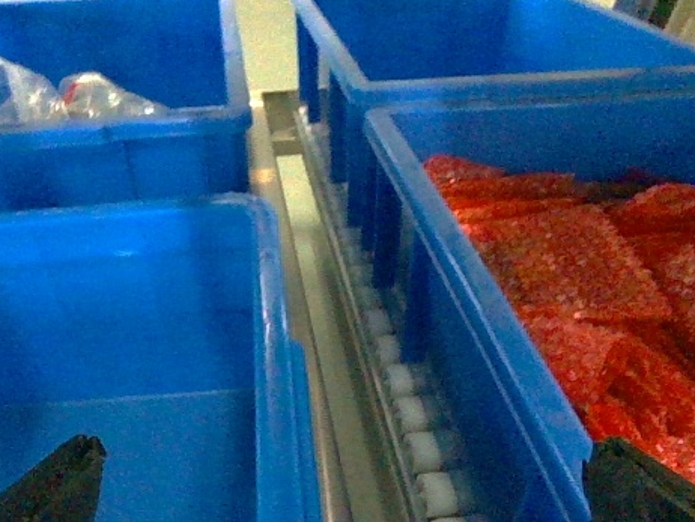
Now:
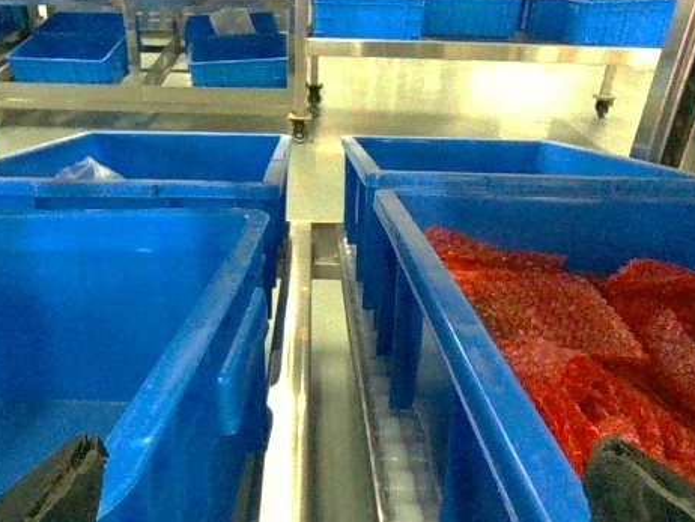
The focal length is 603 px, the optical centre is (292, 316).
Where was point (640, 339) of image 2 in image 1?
[662, 286]
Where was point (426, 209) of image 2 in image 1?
[423, 132]
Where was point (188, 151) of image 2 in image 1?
[109, 19]
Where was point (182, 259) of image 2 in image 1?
[172, 257]
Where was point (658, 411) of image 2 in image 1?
[694, 393]
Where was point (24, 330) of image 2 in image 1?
out of view
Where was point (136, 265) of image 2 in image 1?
[117, 268]
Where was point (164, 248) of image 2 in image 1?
[149, 248]
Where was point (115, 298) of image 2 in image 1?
[97, 303]
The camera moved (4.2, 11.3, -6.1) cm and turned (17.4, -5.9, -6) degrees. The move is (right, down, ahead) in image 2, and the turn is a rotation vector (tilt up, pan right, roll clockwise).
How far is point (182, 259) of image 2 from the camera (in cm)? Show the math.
Match in image 1: (172, 257)
Lens distortion: small
Corrected for the turn = (172, 257) rotated by (-17.4, 5.9, 6) degrees = (232, 432)
Shift in y = 432 - 259 = 173 px
Pixels from centre = 432 - 316 = 116 px
Depth = (focal length * move down - pixels from centre * move ahead) / shift = (603 * 11.3 - 116 * (-6.1)) / 173 = (6813.9 - (-707.6)) / 173 = 7521.5 / 173 = 43.5 cm
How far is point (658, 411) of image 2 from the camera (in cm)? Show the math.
Match in image 1: (694, 393)
Lens distortion: small
Corrected for the turn = (694, 393) rotated by (-17.4, 5.9, 6) degrees = (820, 665)
Shift in y = 665 - 411 = 254 px
Pixels from centre = 665 - 316 = 349 px
Depth = (focal length * move down - pixels from centre * move ahead) / shift = (603 * 11.3 - 349 * (-6.1)) / 254 = (6813.9 - (-2128.9)) / 254 = 8942.8 / 254 = 35.2 cm
